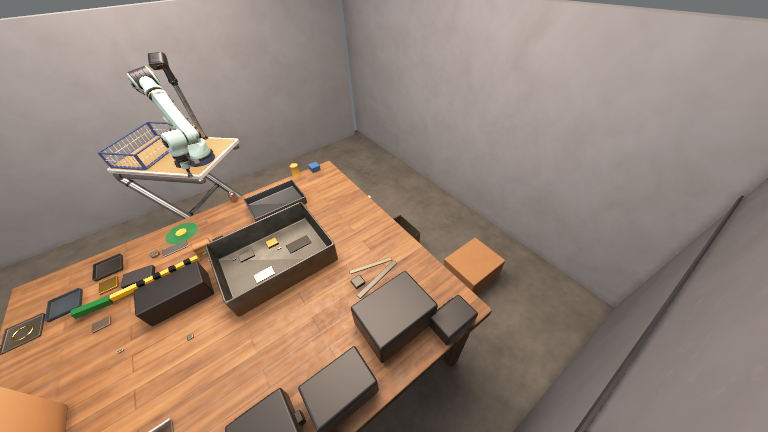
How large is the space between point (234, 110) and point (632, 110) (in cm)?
328.6

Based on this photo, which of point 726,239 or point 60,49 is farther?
point 60,49

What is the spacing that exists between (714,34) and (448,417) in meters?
2.204

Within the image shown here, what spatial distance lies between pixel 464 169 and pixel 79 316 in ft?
9.036

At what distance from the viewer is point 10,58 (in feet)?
6.240

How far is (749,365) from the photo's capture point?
0.386m

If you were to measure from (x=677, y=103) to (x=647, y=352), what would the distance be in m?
1.252

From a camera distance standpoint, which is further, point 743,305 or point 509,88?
point 509,88

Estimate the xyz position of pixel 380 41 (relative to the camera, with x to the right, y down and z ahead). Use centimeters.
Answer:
(-3.6, -178.5, 280.2)

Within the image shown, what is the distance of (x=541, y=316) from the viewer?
199.0 cm

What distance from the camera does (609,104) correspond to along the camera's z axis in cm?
151.0

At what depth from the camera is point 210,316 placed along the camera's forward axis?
1299mm

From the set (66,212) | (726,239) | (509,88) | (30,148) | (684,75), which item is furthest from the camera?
(66,212)

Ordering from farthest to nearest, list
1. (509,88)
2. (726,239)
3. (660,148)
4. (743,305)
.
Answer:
(509,88) > (660,148) > (726,239) > (743,305)

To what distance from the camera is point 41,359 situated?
1.188 metres

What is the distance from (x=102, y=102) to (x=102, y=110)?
68mm

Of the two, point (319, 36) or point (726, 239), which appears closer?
point (726, 239)

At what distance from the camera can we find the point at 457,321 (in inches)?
45.15

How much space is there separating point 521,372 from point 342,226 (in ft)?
4.798

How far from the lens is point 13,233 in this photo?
7.900 feet

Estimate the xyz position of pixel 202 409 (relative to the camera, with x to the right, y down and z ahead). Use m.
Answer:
(-0.686, 0.732, 1.036)

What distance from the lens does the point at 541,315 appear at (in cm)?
199.5

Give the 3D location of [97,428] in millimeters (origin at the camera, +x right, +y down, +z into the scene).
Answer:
(-1052, 780, 1006)
